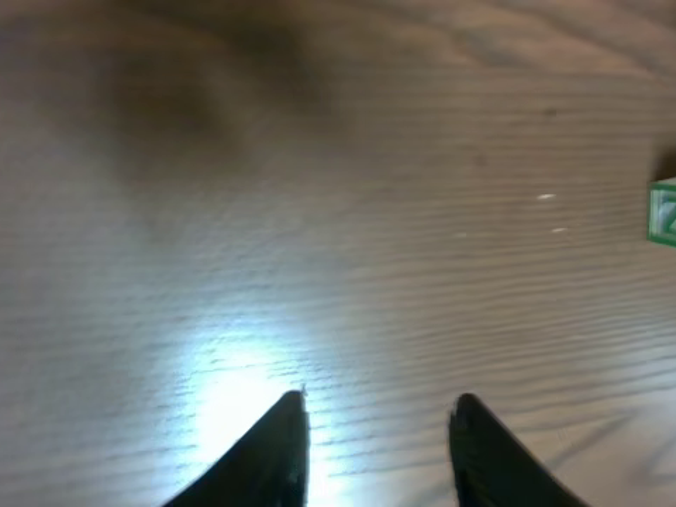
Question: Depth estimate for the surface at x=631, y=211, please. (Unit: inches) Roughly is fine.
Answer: Maybe 8 in.

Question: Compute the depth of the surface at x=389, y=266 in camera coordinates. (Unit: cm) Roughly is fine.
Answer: That's 18 cm.

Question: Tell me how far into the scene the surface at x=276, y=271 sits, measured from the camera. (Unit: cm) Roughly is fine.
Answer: It's roughly 17 cm from the lens.

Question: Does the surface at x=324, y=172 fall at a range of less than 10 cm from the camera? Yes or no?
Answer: No.

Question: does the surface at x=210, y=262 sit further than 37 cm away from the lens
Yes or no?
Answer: No.

